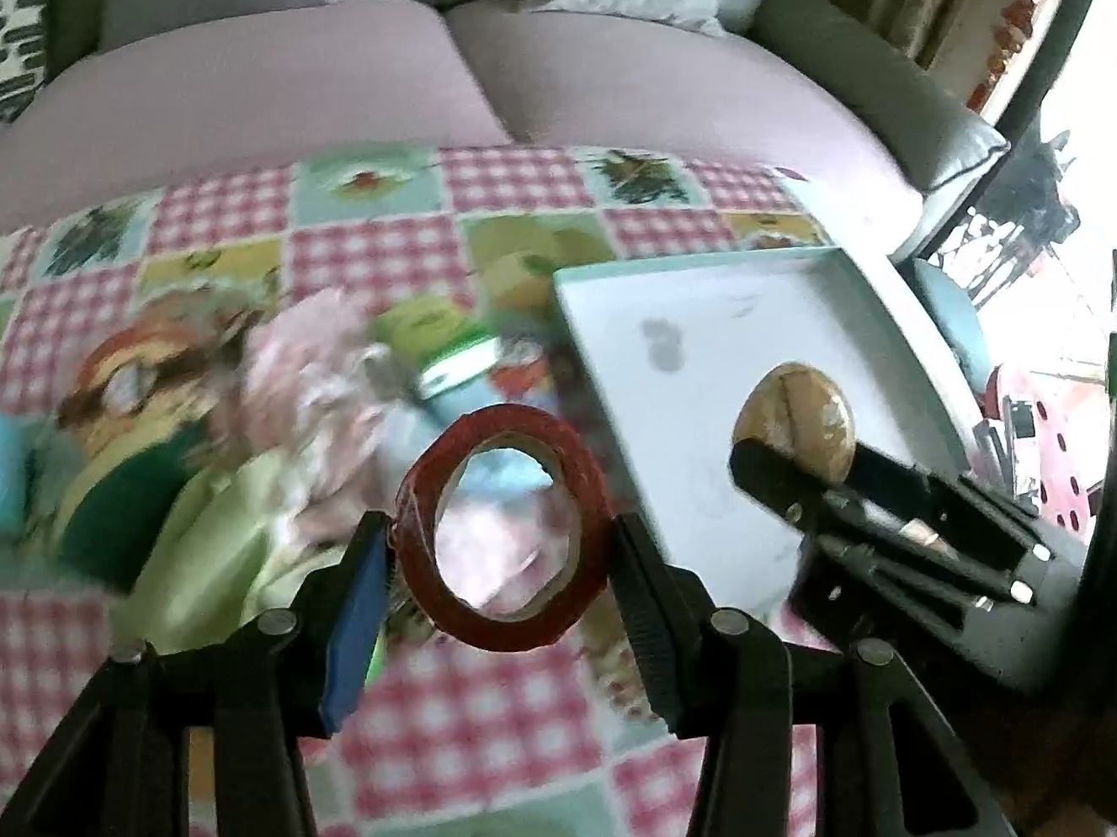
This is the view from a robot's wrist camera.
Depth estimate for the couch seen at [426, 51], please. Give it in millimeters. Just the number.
550
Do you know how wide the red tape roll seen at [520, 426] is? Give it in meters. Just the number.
0.05
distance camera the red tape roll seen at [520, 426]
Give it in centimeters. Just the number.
12
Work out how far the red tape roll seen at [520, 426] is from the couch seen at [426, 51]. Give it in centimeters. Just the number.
63
